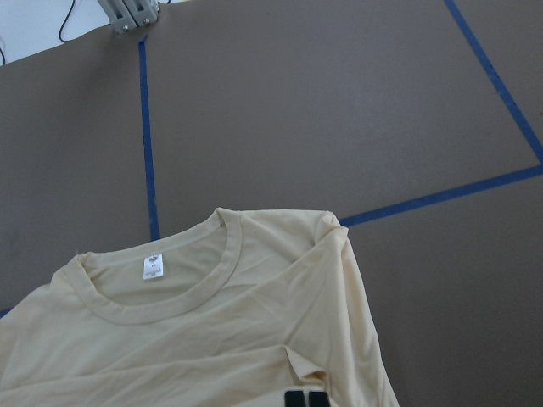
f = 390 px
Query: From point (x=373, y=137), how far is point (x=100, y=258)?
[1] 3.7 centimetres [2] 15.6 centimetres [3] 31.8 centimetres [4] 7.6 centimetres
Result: [3]
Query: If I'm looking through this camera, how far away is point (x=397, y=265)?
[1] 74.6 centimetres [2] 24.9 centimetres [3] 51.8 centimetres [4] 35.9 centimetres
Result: [4]
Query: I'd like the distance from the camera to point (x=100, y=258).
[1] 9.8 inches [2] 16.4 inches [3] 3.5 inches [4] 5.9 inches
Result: [2]
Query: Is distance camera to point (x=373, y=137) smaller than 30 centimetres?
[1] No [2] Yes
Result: [1]
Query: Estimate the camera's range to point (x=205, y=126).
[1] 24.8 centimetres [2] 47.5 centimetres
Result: [2]
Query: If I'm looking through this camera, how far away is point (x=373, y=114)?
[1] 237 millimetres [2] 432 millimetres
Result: [2]
